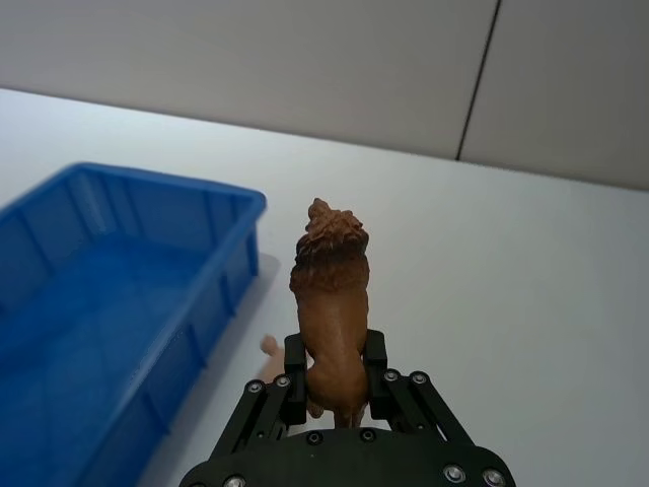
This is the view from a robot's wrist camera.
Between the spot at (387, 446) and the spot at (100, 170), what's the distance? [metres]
Approximately 0.324 m.
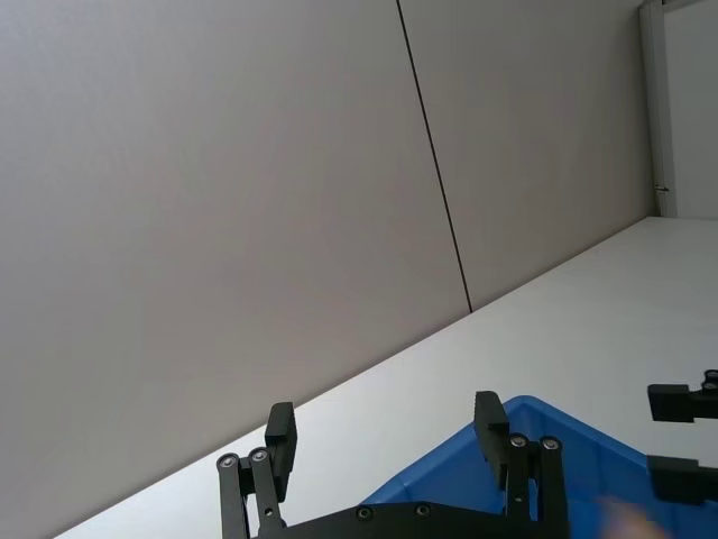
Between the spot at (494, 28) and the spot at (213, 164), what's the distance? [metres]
Approximately 0.417 m.
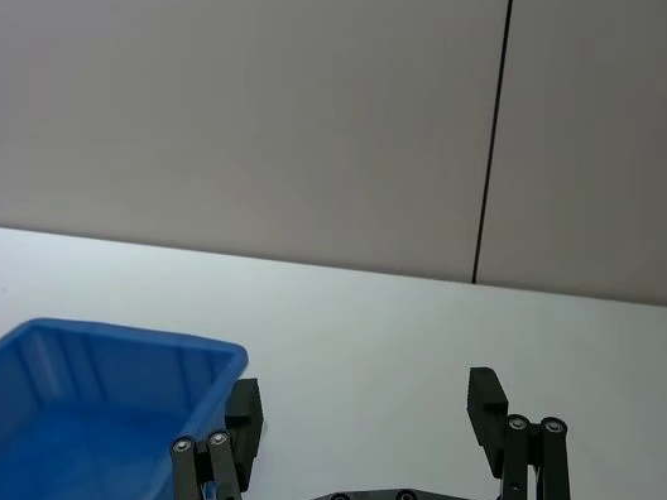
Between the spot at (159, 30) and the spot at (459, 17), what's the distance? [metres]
Approximately 0.306 m.
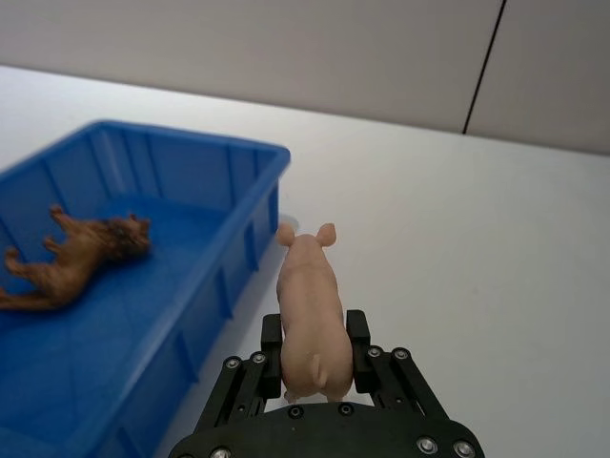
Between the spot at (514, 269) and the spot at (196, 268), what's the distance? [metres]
Approximately 0.246 m.
